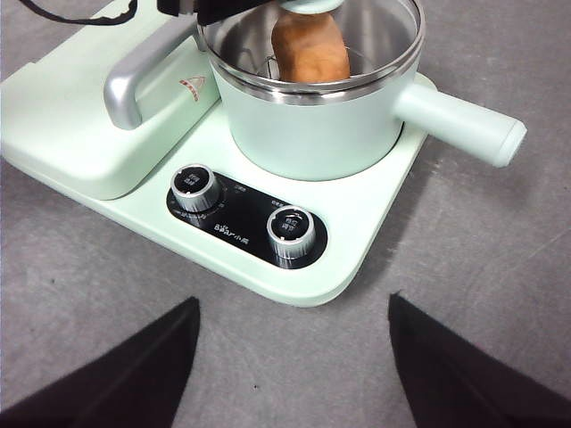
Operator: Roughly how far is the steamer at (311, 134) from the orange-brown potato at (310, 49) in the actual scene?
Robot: 6.2 cm
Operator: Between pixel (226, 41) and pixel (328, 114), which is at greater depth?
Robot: pixel (226, 41)
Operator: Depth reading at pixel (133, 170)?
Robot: 31.8 cm
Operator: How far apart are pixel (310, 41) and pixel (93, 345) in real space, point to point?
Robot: 28.4 cm
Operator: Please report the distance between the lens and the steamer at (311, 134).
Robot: 27.8 cm
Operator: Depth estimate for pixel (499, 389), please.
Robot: 7.3 cm
